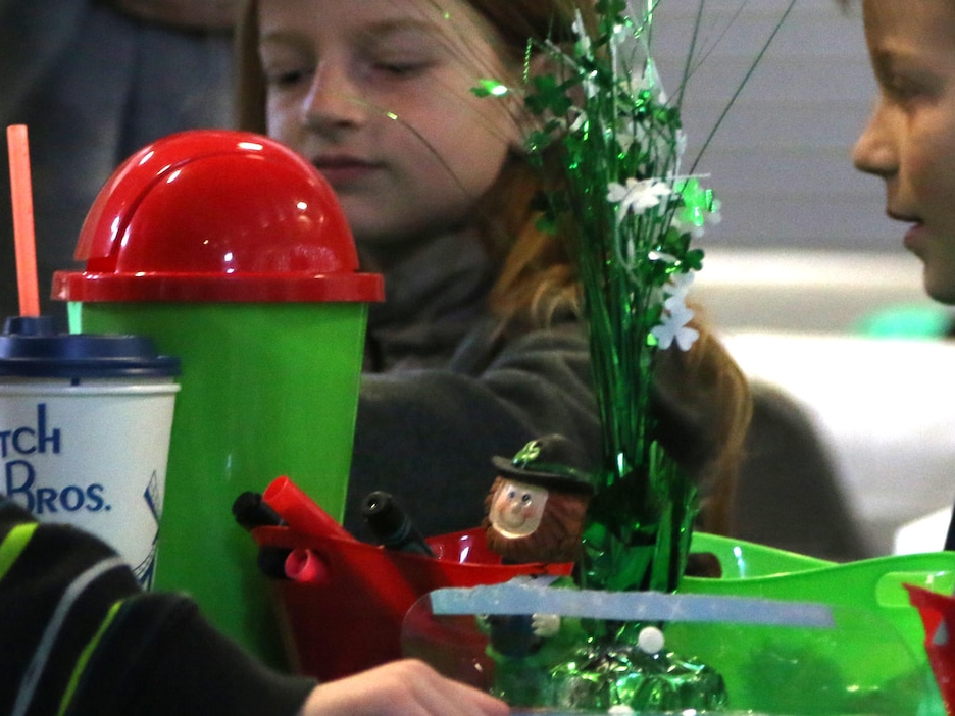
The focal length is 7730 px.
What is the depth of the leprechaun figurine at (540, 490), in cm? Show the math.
Endpoints: (545, 434), (545, 562)
Physical span ≈ 5.7 cm
Span in the image = 562 - 434 = 128 px
Depth = focal length * physical span / span in the image = 7730 * 5.7 / 128 = 344.2 cm
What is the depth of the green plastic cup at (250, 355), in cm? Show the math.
Endpoints: (112, 175), (285, 659)
Physical span ≈ 23.1 cm
Span in the image = sqrt((285 - 112)^2 + (659 - 175)^2) = 514 px
Depth = focal length * physical span / span in the image = 7730 * 23.1 / 514 = 347.4 cm
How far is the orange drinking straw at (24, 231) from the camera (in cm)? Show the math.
Endpoints: (16, 124), (29, 316)
Physical span ≈ 8.7 cm
Span in the image = sqrt((29 - 16)^2 + (316 - 124)^2) = 192 px
Depth = focal length * physical span / span in the image = 7730 * 8.7 / 192 = 350.3 cm
